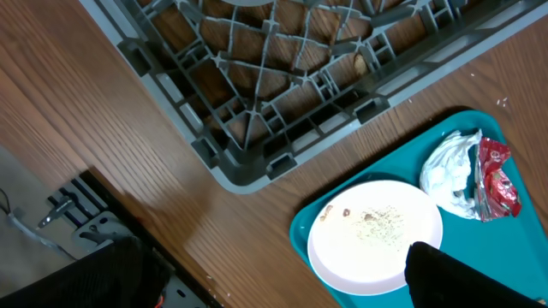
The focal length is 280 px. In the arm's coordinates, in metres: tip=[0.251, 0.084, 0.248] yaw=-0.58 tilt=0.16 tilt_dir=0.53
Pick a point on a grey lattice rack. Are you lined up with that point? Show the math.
Grey lattice rack: at (246, 165)
Going straight down, the gripper lands at: (259, 118)
Offset right in the picture ≈ -0.015 m
Offset up in the picture ≈ -0.041 m
Picture right, in the arm's axes = (cos(yaw), sin(yaw)) = (cos(-0.58), sin(-0.58)) = (0.836, -0.548)
Picture up, in the arm's axes = (-sin(yaw), cos(yaw)) = (0.548, 0.836)
Move = offset right × picture right + offset up × picture up = -0.015 × (0.836, -0.548) + (-0.041) × (0.548, 0.836) = (-0.035, -0.026) m
New position = tip + move = (0.251, 0.084) + (-0.035, -0.026) = (0.216, 0.058) m
Length of the move = √((-0.035)² + (-0.026)²) = 0.044 m
Lined up (within 0.02 m)? 0.044 ≥ 0.02, so no
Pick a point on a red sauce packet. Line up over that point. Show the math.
Red sauce packet: at (497, 199)
Going straight down, the gripper lands at: (259, 118)
Offset right in the picture ≈ 0.321 m
Offset up in the picture ≈ -0.107 m
Picture right, in the arm's axes = (cos(yaw), sin(yaw)) = (cos(-0.58), sin(-0.58)) = (0.836, -0.548)
Picture up, in the arm's axes = (-sin(yaw), cos(yaw)) = (0.548, 0.836)
Move = offset right × picture right + offset up × picture up = 0.321 × (0.836, -0.548) + (-0.107) × (0.548, 0.836) = (0.210, -0.265) m
New position = tip + move = (0.251, 0.084) + (0.210, -0.265) = (0.461, -0.181) m
Length of the move = √(0.210² + (-0.265)²) = 0.338 m
Lined up before the move (within 0.02 m)? 0.338 ≥ 0.02, so no
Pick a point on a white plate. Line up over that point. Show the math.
White plate: at (392, 192)
Going straight down, the gripper lands at: (259, 118)
Offset right in the picture ≈ 0.177 m
Offset up in the picture ≈ -0.099 m
Picture right, in the arm's axes = (cos(yaw), sin(yaw)) = (cos(-0.58), sin(-0.58)) = (0.836, -0.548)
Picture up, in the arm's axes = (-sin(yaw), cos(yaw)) = (0.548, 0.836)
Move = offset right × picture right + offset up × picture up = 0.177 × (0.836, -0.548) + (-0.099) × (0.548, 0.836) = (0.094, -0.180) m
New position = tip + move = (0.251, 0.084) + (0.094, -0.180) = (0.345, -0.096) m
Length of the move = √(0.094² + (-0.180)²) = 0.203 m
Lined up before the move (within 0.02 m)? 0.203 ≥ 0.02, so no
